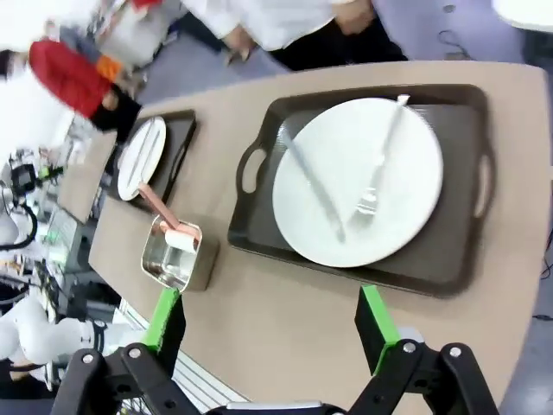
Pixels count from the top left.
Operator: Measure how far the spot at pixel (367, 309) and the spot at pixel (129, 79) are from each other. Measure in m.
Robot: 4.54
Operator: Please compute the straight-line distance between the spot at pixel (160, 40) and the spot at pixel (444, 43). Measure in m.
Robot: 3.77
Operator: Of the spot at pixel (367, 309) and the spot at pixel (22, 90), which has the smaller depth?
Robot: spot at pixel (367, 309)
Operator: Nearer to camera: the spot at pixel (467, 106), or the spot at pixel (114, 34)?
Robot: spot at pixel (467, 106)
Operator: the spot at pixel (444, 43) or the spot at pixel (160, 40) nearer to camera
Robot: spot at pixel (444, 43)
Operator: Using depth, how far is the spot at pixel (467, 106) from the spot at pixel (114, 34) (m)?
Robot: 4.16
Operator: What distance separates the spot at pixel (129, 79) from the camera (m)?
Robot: 3.70
